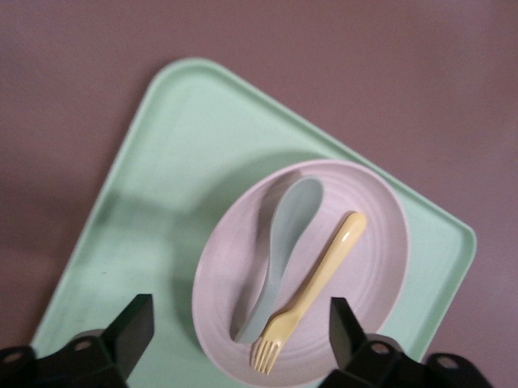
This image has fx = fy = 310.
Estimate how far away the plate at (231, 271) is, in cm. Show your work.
True size ≈ 18.9 cm
Opposite edges: (205, 353), (392, 191)
Size in the image = √((392 - 205)² + (353 - 191)²) = 247 px
Distance = focal length · true size / size in the image = 310 · 18.9 / 247 = 23.7 cm
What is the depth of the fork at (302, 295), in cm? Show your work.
True size ≈ 15.6 cm
Opposite edges: (255, 368), (358, 213)
Size in the image = √((358 - 255)² + (368 - 213)²) = 186 px
Distance = focal length · true size / size in the image = 310 · 15.6 / 186 = 26.0 cm
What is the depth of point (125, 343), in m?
0.121
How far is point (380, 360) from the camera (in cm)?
10.1
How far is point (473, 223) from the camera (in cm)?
35.7
